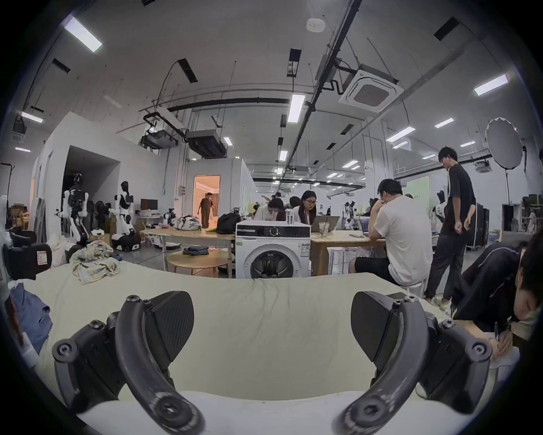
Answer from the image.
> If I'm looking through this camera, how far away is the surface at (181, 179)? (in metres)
5.63 metres
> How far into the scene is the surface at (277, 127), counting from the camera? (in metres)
6.97 metres
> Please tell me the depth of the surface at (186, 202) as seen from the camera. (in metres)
5.94 metres
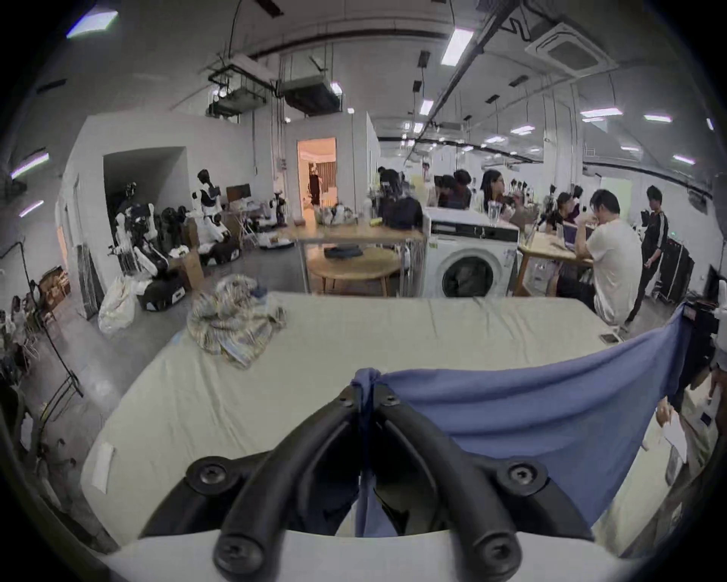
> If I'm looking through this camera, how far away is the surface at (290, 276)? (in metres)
2.55 metres
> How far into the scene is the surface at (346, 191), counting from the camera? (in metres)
5.53 metres
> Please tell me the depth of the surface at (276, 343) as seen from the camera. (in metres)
0.65 metres
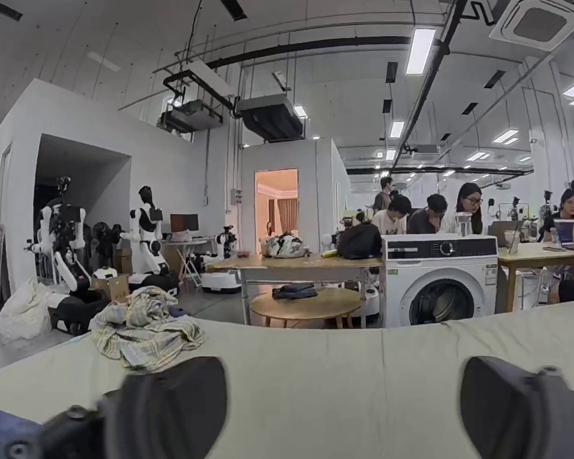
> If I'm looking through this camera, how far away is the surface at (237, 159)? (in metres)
6.54 metres
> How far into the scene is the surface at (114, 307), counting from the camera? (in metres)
0.74 metres
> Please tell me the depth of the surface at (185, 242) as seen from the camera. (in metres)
4.36 metres
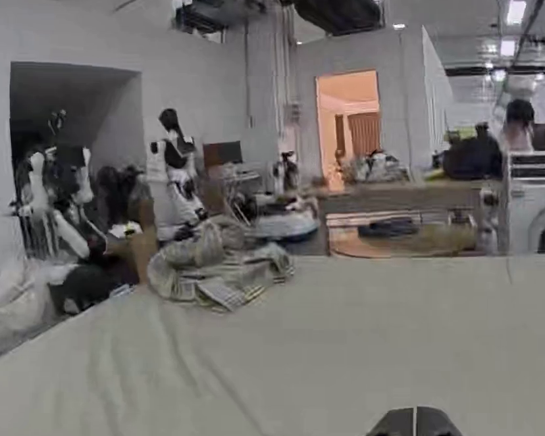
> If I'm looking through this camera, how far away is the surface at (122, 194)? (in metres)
4.40 metres
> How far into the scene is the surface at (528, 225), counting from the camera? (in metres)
1.14 metres
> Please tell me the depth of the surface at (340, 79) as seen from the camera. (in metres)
6.52 metres
